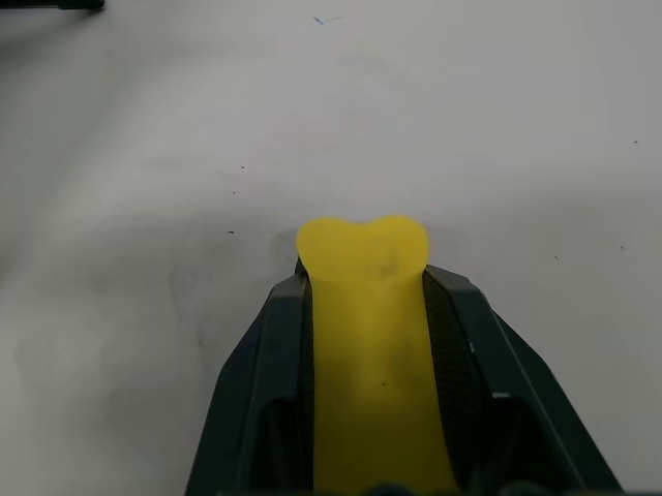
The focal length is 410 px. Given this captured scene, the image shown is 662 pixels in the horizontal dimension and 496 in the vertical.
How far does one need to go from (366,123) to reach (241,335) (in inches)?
3.17

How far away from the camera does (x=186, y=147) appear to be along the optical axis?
5.04 inches

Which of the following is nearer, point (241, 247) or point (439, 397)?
point (439, 397)

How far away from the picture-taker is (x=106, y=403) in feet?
0.30

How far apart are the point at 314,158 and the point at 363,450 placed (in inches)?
3.35

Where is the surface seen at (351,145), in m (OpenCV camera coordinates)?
(0.008, -0.033, 0.132)

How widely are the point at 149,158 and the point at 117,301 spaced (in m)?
0.05

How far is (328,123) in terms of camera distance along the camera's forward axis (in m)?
0.14

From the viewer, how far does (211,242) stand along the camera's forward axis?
0.11 m

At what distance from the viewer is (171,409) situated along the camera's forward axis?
0.09 metres

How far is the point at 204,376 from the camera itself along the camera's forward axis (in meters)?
0.10

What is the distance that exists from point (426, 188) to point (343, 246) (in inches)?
1.62

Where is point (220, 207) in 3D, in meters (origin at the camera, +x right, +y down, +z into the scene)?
(-0.030, -0.012, 0.118)

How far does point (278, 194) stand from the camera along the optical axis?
0.12 meters

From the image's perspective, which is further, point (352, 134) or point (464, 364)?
point (352, 134)

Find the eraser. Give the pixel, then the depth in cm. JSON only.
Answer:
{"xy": [364, 311], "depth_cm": 9.2}

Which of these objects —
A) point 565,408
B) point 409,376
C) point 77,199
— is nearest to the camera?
point 565,408

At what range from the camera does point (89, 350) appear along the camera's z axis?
96 millimetres
